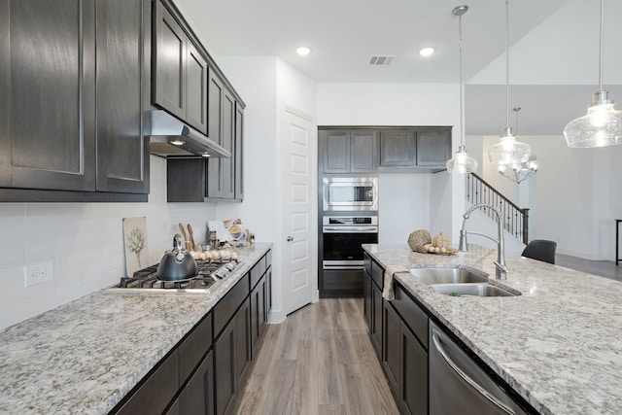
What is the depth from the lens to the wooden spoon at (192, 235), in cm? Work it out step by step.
Opposite edges: (187, 223), (195, 251)
Real span across the line of sight ≈ 25.6 cm
Apparent span = √((195 − 187)² + (251 − 223)²) = 29 px
Focal length ≈ 310 px
Depth = focal length × real span ÷ apparent span = 310 × 25.6 ÷ 29 = 273.7 cm
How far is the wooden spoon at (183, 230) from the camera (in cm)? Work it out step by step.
Opposite edges: (179, 222), (186, 240)
Real span across the line of sight ≈ 17.1 cm
Apparent span = √((186 − 179)² + (240 − 222)²) = 19 px
Depth = focal length × real span ÷ apparent span = 310 × 17.1 ÷ 19 = 279.0 cm
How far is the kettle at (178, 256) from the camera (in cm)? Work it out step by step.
Opposite edges: (176, 233), (176, 282)
Real span across the line of sight ≈ 27.6 cm
Apparent span = 282 − 233 = 49 px
Depth = focal length × real span ÷ apparent span = 310 × 27.6 ÷ 49 = 174.6 cm
